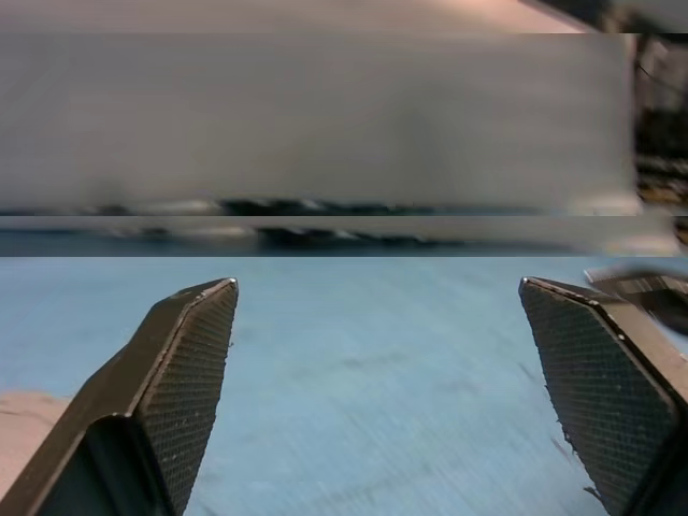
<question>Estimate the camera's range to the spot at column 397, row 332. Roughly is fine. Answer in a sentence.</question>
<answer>The camera is 12 inches from the spot at column 397, row 332.</answer>
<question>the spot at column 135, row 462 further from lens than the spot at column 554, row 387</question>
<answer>no</answer>
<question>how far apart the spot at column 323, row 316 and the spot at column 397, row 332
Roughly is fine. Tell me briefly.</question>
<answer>Best guess: 2 inches.</answer>
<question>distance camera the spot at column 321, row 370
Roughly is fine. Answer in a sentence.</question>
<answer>That's 10 inches.</answer>
